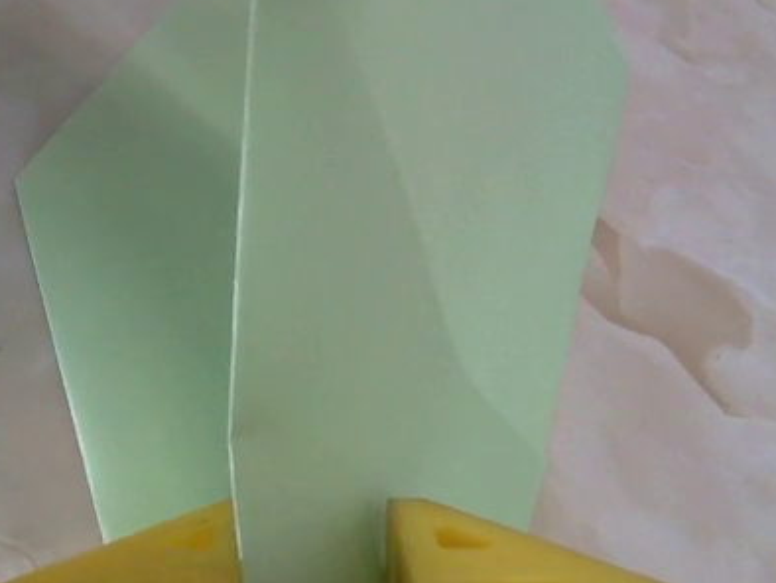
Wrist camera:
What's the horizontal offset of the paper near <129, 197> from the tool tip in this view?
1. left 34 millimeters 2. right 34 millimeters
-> 1
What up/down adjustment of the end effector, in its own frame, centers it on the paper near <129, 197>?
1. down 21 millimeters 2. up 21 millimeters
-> 2
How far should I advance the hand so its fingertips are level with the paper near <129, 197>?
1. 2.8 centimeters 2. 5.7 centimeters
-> 2
